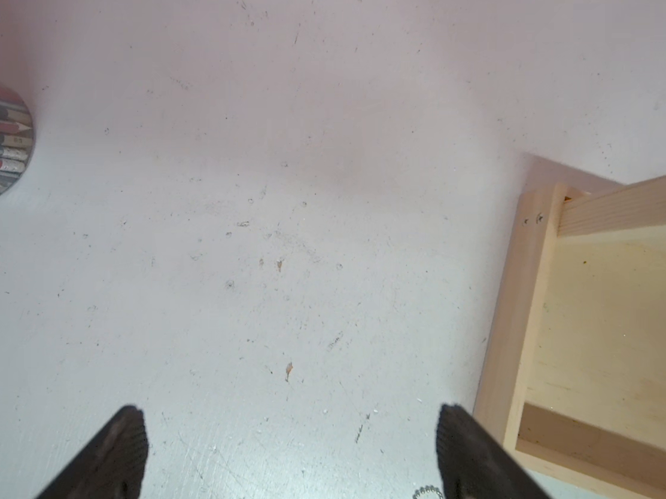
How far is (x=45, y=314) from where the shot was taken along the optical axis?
0.801 feet

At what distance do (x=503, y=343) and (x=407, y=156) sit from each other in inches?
4.90

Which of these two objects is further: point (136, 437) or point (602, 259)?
point (602, 259)

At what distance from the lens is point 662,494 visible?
269 millimetres

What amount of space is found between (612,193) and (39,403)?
1.125 feet

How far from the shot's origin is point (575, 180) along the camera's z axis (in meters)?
0.29

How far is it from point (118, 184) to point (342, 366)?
0.19 meters

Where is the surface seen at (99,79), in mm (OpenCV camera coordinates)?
(-165, -112, 255)

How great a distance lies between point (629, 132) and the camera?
0.30 m

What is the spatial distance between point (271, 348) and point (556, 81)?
0.873ft

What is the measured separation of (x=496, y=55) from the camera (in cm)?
29.3

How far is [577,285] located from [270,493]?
232mm

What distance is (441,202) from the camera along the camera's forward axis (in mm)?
282

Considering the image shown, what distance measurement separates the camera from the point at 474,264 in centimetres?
28.2

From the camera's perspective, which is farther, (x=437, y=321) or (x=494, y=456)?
(x=437, y=321)

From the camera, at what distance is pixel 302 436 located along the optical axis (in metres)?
0.26

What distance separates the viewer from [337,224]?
0.892 feet

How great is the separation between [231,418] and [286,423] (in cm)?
3.5

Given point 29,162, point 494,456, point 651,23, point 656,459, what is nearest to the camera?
point 494,456

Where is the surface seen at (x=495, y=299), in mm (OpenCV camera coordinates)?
(104, 29, 283)

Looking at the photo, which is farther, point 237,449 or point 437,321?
point 437,321

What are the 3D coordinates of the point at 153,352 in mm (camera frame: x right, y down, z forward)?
(-115, 61, 252)

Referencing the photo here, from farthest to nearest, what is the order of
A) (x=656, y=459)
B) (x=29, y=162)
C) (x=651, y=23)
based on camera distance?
1. (x=651, y=23)
2. (x=656, y=459)
3. (x=29, y=162)
